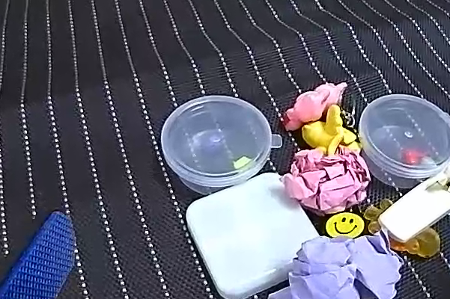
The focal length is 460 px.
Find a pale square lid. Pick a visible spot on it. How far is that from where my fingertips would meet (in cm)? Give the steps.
Where the fingertips would meet: at (263, 206), depth: about 13.1 cm
Pale square lid: at (252, 244), depth: about 21.7 cm
Ahead = object depth - fingertip depth = 21.7 - 13.1 = 8.6 cm
Right of the fingertips: about -0.5 cm
Down from the fingertips: about 4.3 cm
Straight-line distance = sqrt(ahead^2 + right^2 + down^2) = sqrt(8.6^2 + (-0.5)^2 + 4.3^2) = 9.6 cm
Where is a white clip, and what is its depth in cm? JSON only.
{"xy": [426, 202], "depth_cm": 23.2}
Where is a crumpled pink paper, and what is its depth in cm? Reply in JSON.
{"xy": [327, 180], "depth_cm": 22.2}
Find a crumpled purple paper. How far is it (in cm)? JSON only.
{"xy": [336, 285], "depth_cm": 17.0}
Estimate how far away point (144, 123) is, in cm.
28.2
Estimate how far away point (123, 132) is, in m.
0.276
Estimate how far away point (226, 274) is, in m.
0.206
